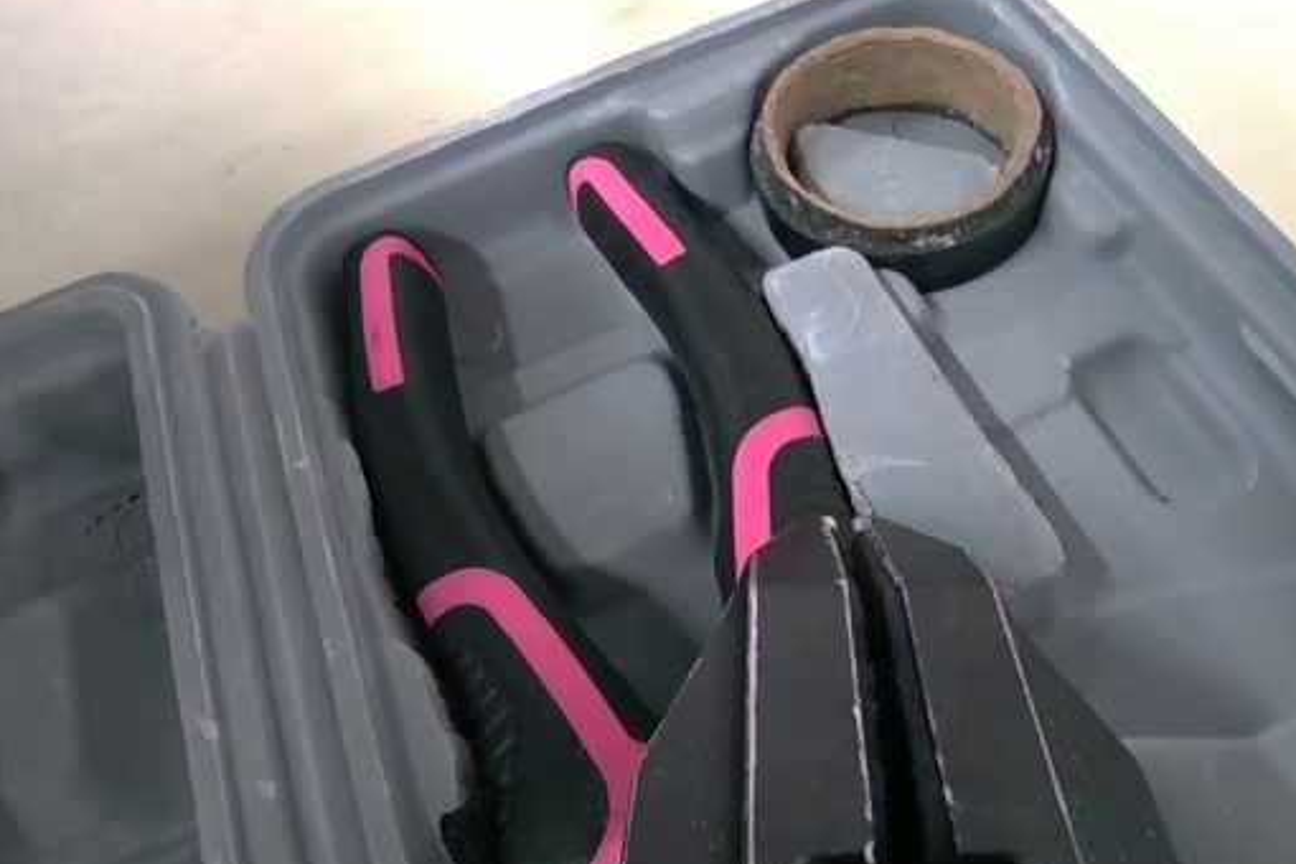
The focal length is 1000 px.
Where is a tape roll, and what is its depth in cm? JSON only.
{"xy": [893, 64], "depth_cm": 13.7}
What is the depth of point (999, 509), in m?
0.106
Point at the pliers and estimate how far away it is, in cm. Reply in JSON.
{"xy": [550, 717], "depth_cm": 9.9}
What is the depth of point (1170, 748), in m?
0.091
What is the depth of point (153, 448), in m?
0.116
